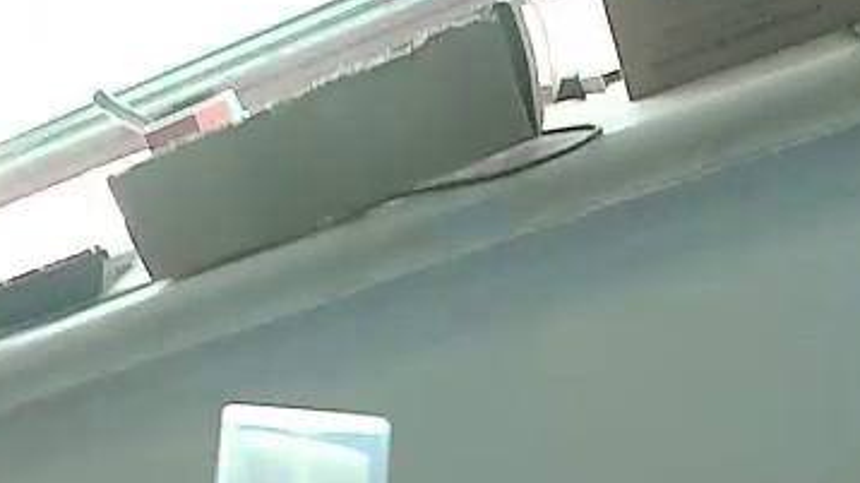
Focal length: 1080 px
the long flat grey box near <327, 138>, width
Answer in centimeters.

Approximately 5cm.

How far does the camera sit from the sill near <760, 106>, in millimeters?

Roughly 393mm.

